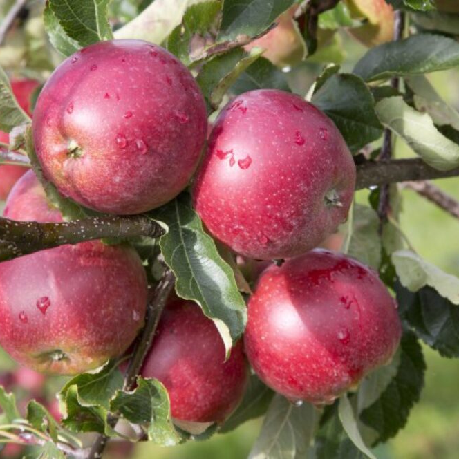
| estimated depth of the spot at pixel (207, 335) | 58.1 cm |
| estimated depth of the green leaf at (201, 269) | 52.4 cm |
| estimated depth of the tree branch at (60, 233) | 50.4 cm |
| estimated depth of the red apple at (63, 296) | 55.7 cm |
